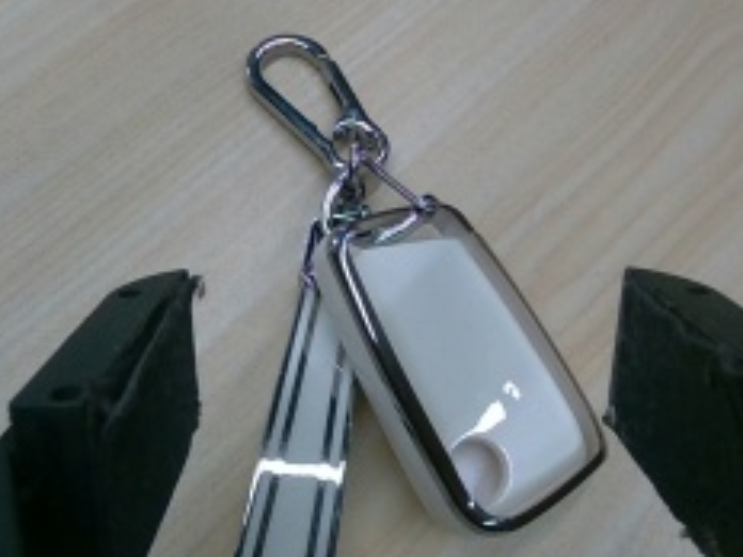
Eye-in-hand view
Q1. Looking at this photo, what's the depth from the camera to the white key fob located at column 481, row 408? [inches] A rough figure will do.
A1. ~5 inches

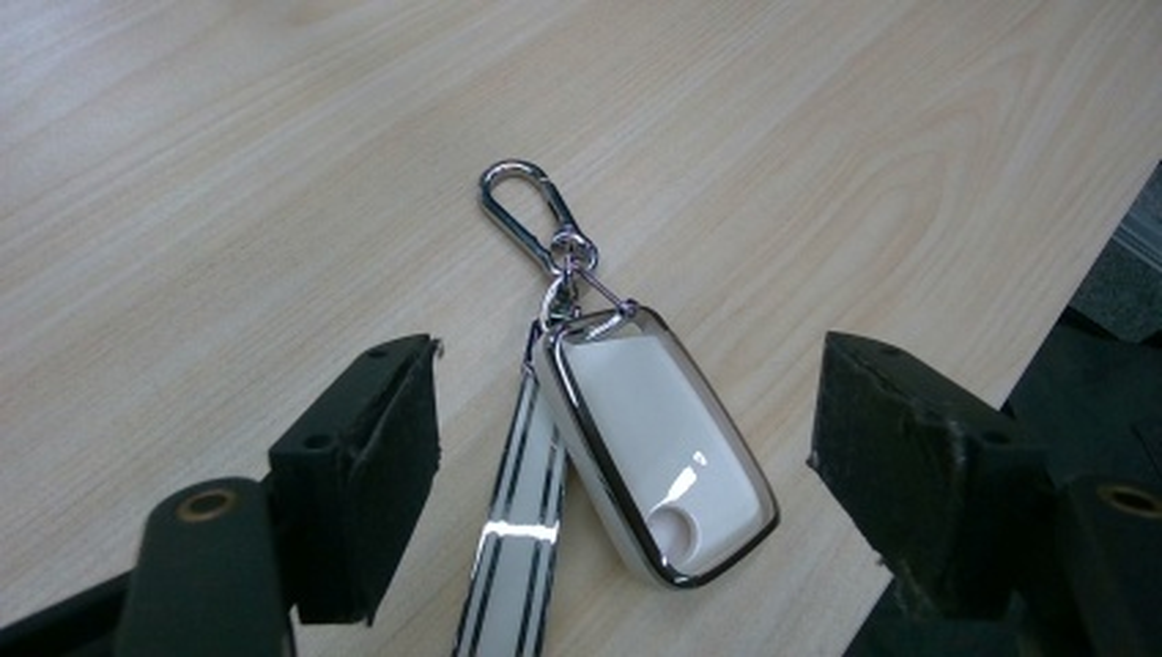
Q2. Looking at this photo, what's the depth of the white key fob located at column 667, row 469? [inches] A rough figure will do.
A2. ~5 inches

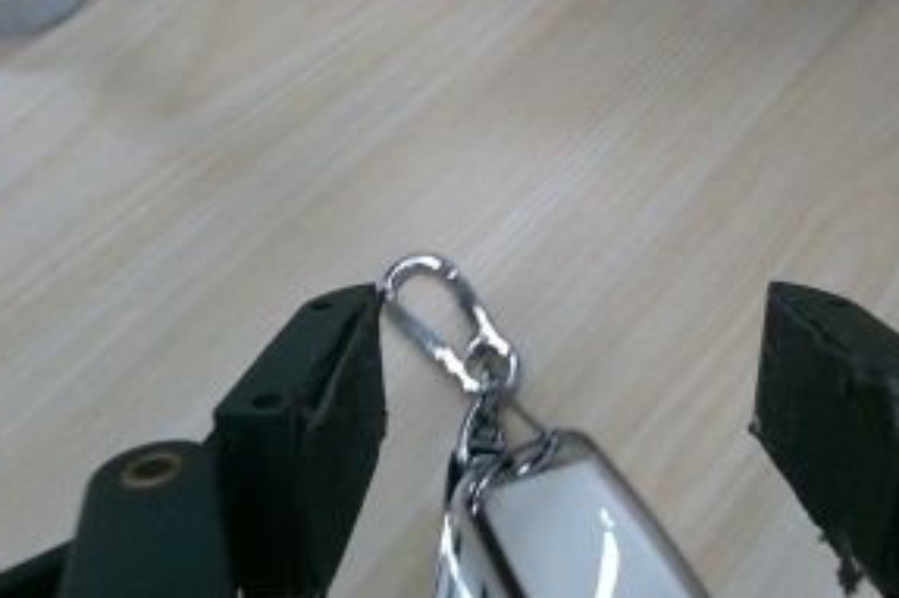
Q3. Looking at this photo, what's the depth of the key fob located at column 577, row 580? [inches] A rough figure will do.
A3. ~6 inches

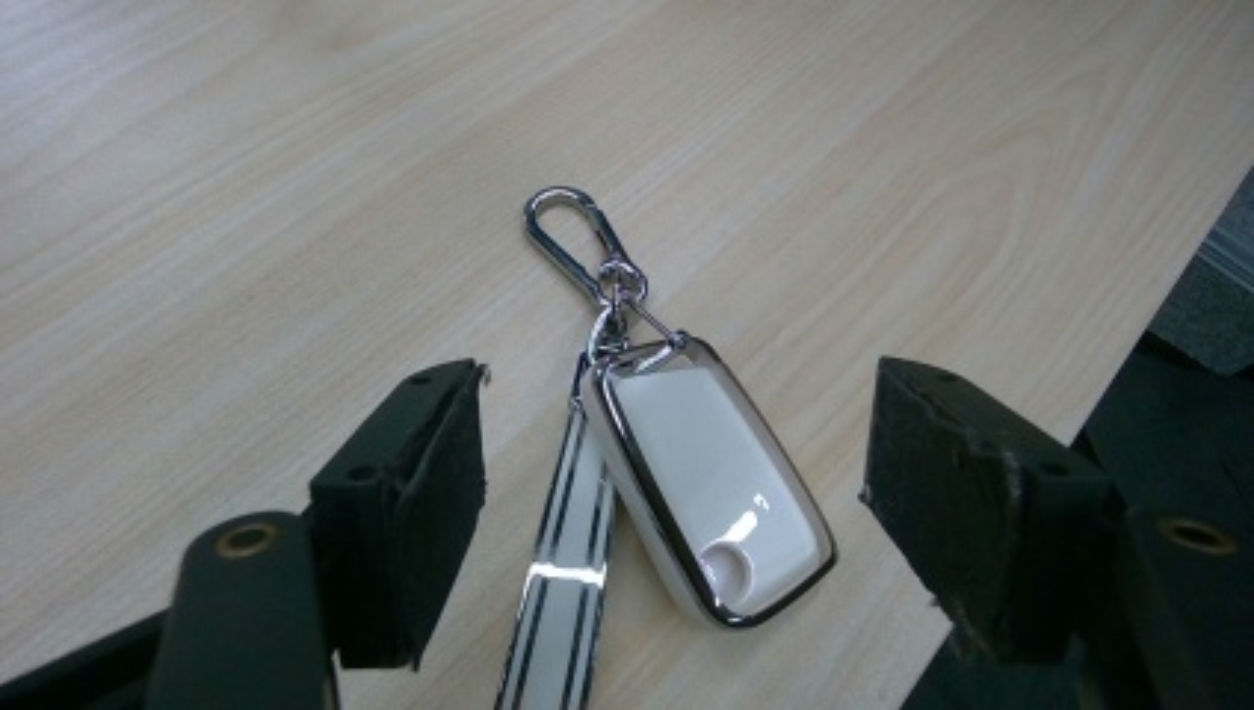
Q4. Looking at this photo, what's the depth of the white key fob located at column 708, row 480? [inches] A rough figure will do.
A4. ~6 inches

